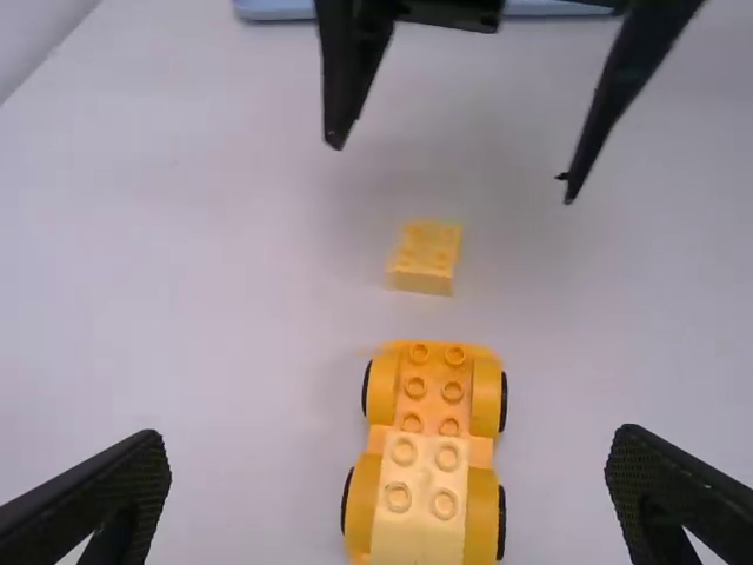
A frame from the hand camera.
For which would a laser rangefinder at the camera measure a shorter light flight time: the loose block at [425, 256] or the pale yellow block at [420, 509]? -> The pale yellow block
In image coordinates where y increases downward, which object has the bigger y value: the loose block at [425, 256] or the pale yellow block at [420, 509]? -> The pale yellow block
